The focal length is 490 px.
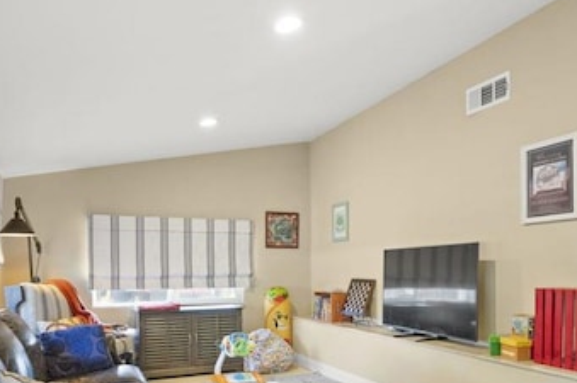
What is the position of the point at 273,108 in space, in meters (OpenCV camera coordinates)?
(-0.14, -0.74, 4.69)

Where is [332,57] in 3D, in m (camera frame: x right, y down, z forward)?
(0.31, -0.94, 3.68)

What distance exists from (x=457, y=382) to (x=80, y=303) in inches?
137

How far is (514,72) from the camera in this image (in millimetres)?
3596

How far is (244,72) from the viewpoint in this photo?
11.6 ft

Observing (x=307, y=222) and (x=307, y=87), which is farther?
(x=307, y=222)

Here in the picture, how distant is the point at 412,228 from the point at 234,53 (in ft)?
7.49

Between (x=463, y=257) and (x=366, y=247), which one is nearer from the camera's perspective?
(x=463, y=257)

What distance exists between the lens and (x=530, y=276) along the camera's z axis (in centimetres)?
330

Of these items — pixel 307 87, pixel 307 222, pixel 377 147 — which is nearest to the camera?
pixel 307 87

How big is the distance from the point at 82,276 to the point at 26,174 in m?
1.25

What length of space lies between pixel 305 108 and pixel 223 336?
264 centimetres

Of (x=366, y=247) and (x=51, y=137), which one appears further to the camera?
(x=366, y=247)

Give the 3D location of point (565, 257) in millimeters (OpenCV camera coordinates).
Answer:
(1740, 427, 3084)

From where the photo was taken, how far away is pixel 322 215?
6.12 meters

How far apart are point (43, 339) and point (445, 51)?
3671 millimetres

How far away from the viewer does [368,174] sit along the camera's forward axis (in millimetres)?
5239

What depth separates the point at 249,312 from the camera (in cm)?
595

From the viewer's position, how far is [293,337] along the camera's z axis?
5.88m

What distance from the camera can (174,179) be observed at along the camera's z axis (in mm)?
5841

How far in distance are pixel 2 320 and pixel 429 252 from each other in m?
3.13

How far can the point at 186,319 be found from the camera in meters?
5.31

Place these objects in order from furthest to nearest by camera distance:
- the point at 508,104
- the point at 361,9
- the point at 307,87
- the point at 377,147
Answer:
the point at 377,147 > the point at 307,87 > the point at 508,104 > the point at 361,9
